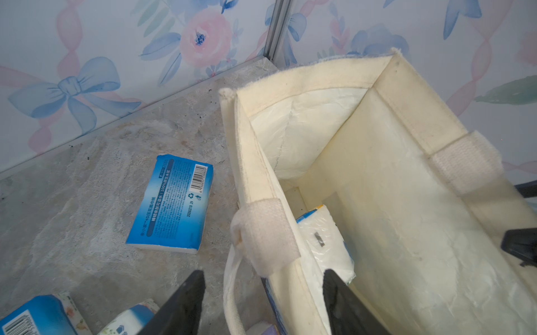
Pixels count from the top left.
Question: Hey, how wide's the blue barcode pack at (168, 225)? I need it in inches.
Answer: 3.5 inches

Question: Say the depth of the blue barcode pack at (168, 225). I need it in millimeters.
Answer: 261 millimeters

